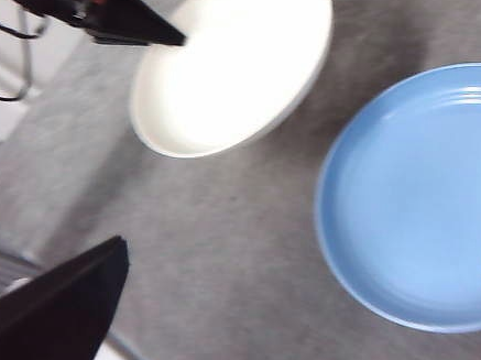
The remaining forward travel before the fingers are even with the blue plate at (470,152) is 23.2 cm.
Along where the gripper points, the separation between its tips and the white plate at (208,95) is 29.9 cm.
To reach the white plate at (208,95), the hand has to go left.
Compared with the jaws, the blue plate at (470,152) is off to the right.
